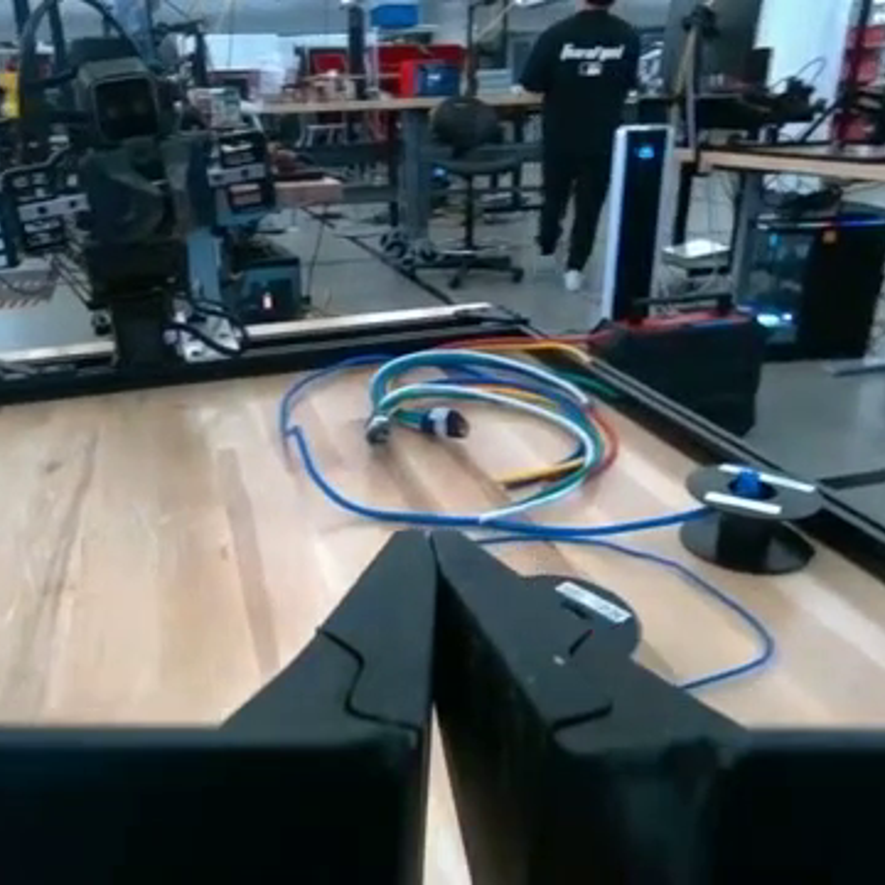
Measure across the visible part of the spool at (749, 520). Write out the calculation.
Actual size ≈ 5.7 cm
Edge pixels: (742, 572), (757, 472)
Size in pixels = √((757 - 742)² + (572 - 472)²) = 101 px
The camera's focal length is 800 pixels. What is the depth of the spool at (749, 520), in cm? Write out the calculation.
Distance from the camera = focal length · actual size / size in pixels = 800 · 5.7 / 101 = 45.1 cm
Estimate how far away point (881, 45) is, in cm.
348.4
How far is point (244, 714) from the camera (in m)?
0.06
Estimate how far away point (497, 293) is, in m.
4.06
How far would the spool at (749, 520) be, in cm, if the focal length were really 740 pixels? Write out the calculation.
Distance from the camera = focal length · actual size / size in pixels = 740 · 5.7 / 101 = 41.8 cm
